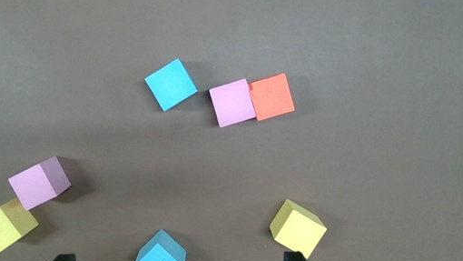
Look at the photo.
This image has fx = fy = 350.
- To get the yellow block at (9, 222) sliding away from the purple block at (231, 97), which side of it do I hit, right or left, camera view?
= right
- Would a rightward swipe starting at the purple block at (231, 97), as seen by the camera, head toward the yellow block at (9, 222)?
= no
